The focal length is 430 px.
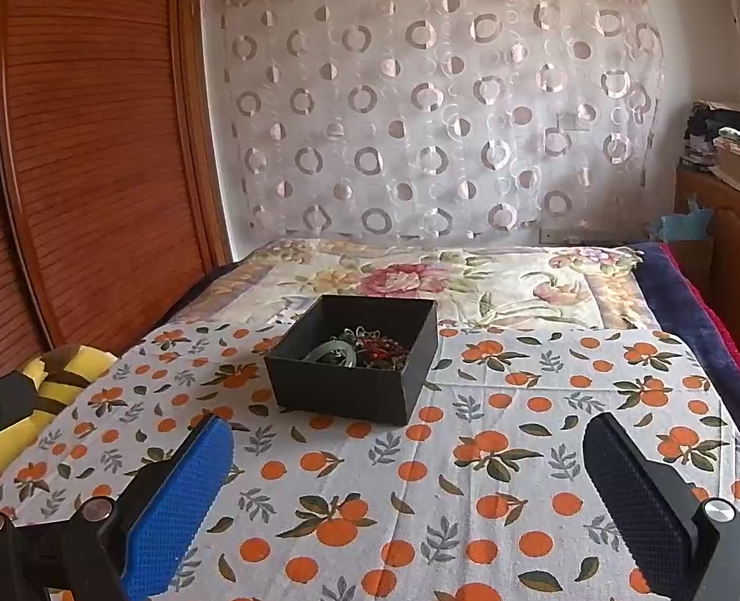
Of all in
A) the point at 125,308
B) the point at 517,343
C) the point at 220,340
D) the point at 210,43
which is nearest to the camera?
the point at 517,343

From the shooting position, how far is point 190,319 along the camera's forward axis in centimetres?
105.7

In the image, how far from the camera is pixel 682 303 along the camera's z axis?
942 millimetres

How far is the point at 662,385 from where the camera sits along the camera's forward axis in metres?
0.334

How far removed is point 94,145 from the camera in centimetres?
91.7

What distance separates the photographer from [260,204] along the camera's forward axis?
237.9 centimetres

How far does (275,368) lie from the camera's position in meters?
0.368

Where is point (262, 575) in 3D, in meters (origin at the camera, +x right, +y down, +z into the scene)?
(-0.072, 0.174, 0.231)

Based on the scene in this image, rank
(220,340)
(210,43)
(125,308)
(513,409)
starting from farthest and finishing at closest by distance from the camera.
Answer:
(210,43), (125,308), (220,340), (513,409)

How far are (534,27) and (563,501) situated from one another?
6.887 feet

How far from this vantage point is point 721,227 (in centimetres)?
135.8

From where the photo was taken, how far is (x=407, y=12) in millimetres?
1767

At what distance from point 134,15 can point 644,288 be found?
172.5 cm

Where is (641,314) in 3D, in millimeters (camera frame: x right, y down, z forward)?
(699, 37, 965)

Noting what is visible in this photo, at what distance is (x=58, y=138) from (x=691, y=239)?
2216mm

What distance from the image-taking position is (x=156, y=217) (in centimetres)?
119.8

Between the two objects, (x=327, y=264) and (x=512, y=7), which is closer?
(x=327, y=264)

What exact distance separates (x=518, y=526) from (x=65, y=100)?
1196mm

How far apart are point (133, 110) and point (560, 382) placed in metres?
1.264

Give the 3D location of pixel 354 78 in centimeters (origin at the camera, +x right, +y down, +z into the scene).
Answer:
(-9.6, -110.8, 197.2)

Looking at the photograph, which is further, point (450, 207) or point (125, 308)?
point (450, 207)

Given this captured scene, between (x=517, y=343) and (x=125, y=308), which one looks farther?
(x=125, y=308)

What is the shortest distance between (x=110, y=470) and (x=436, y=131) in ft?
6.642
